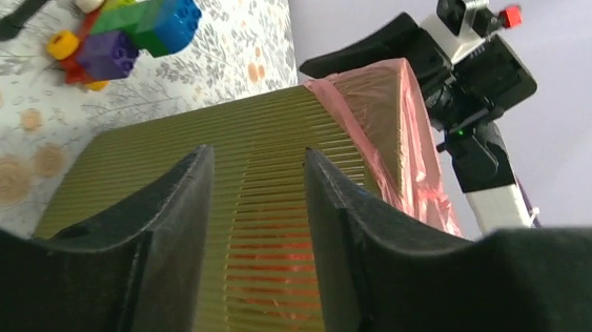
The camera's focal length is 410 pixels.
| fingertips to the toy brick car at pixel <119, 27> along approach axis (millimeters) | 208 |
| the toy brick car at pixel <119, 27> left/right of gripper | left |
